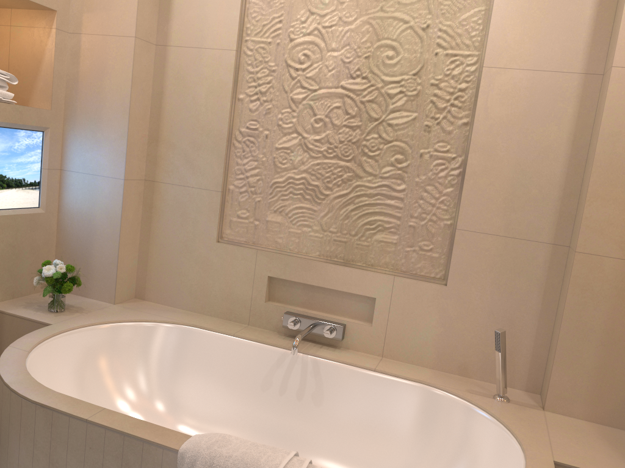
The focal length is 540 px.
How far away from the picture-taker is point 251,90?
2445 mm

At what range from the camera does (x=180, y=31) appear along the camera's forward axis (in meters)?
2.50

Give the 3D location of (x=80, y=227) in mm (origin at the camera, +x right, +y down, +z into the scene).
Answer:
(-1116, -31, 2609)

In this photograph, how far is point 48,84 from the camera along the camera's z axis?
8.20 ft

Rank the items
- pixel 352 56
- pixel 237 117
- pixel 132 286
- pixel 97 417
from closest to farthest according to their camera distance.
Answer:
pixel 97 417 → pixel 352 56 → pixel 237 117 → pixel 132 286

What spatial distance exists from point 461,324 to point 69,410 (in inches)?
57.8

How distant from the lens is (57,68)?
2503 mm

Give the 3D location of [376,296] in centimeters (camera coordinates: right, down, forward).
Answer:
(27, 27, 232)

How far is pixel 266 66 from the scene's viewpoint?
242 cm

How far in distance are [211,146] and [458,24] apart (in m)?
1.19

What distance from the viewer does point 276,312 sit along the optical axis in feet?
8.13

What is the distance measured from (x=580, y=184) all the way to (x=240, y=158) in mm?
1425

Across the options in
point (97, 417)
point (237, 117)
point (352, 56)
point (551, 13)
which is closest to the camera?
point (97, 417)

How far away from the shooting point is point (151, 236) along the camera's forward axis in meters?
2.66

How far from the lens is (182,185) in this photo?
8.46ft

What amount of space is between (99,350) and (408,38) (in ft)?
6.04

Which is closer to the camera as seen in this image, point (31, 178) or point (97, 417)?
point (97, 417)

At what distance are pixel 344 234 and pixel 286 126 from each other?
545mm

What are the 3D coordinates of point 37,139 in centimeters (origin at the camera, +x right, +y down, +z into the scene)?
(-126, -44, 248)

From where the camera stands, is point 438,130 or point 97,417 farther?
point 438,130

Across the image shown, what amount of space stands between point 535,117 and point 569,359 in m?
0.90

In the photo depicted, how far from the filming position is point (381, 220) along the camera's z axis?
231 cm

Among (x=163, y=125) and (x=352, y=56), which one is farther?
(x=163, y=125)
